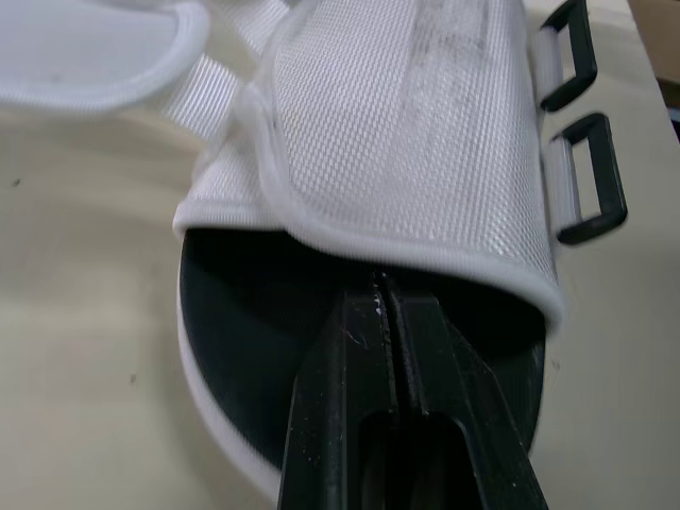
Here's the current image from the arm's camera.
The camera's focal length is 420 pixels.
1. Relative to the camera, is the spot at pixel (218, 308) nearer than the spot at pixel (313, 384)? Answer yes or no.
No.
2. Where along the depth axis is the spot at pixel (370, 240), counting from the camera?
8.0 centimeters.
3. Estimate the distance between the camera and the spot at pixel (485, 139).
9.9 centimeters.
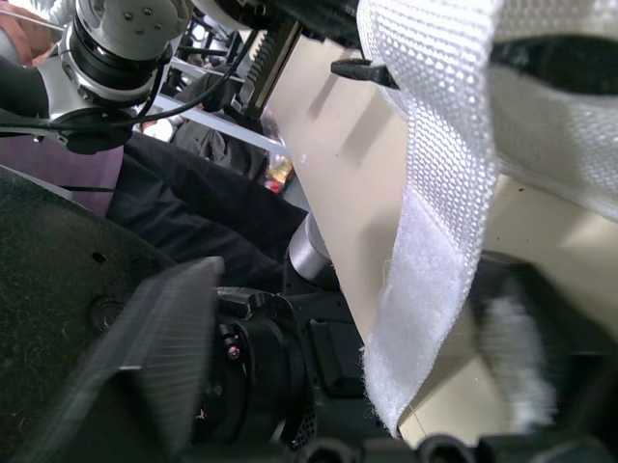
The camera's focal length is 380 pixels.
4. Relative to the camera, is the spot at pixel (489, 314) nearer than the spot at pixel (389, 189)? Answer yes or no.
Yes.
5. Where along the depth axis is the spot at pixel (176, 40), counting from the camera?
23.7 centimeters.
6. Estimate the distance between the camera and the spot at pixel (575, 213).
9.4 centimeters.
